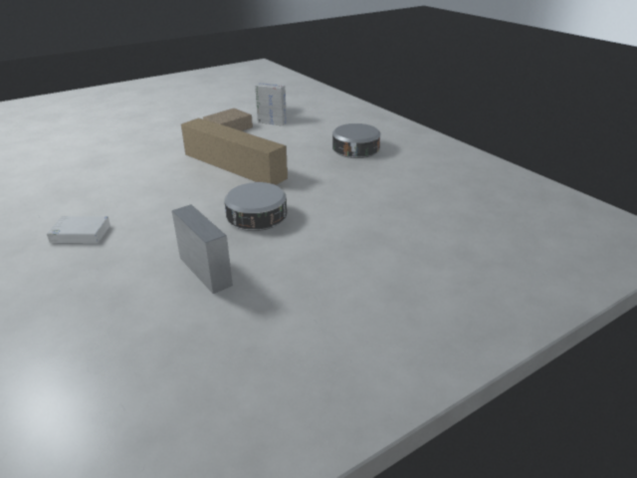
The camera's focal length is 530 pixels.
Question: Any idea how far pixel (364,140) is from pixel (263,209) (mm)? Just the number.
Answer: 280

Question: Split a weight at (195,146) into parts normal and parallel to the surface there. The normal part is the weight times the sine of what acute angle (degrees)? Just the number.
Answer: 0

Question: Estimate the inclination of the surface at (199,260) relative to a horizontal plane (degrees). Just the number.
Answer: 90

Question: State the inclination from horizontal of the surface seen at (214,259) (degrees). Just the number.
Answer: 90

